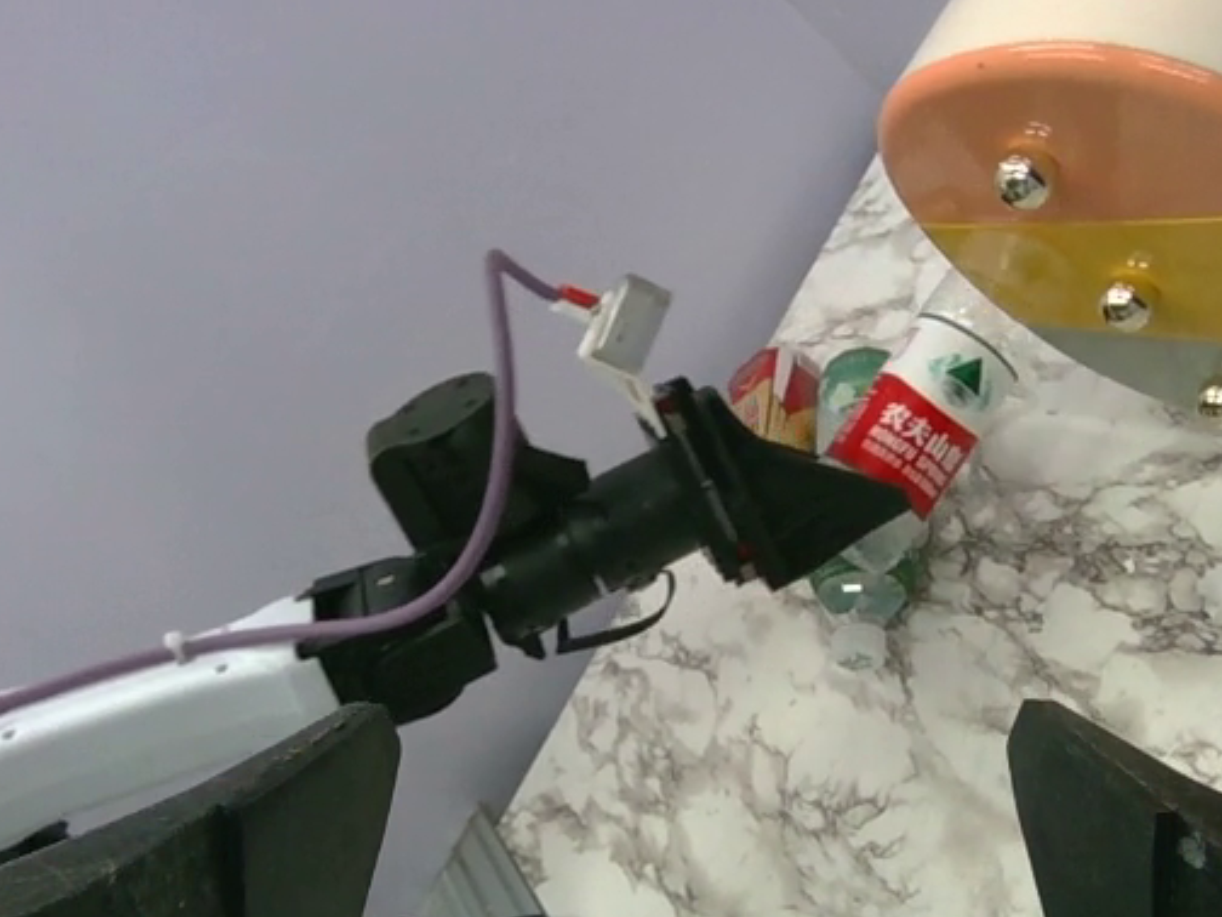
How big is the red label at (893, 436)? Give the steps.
Real size ≈ 6.1 cm
Endpoints: (857, 411), (954, 479)
Size in the image = √((954 − 857)² + (479 − 411)²) = 118 px
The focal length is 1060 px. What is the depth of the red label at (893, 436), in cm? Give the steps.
Distance = focal length × real size ÷ size in the image = 1060 × 6.1 ÷ 118 = 54.8 cm
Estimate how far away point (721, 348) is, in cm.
94.9
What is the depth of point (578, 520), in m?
0.50
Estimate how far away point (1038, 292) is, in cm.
46.6
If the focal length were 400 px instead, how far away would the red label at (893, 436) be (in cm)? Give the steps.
Distance = focal length × real size ÷ size in the image = 400 × 6.1 ÷ 118 = 20.7 cm
